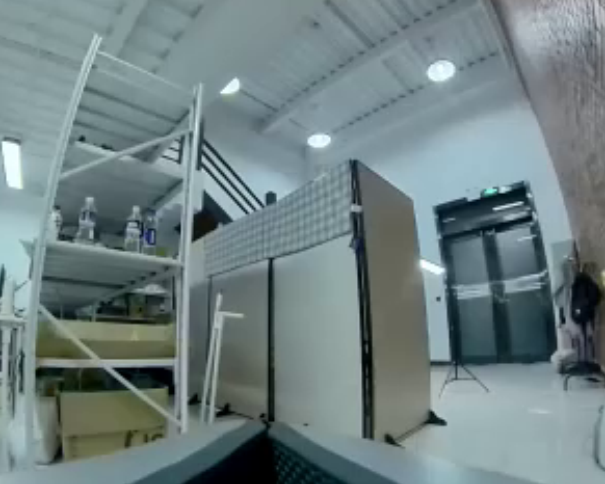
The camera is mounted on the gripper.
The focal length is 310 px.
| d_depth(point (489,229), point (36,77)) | 3.43 m |
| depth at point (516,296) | 4.97 m |
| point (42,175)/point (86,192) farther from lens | point (42,175) |
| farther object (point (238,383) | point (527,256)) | point (527,256) |
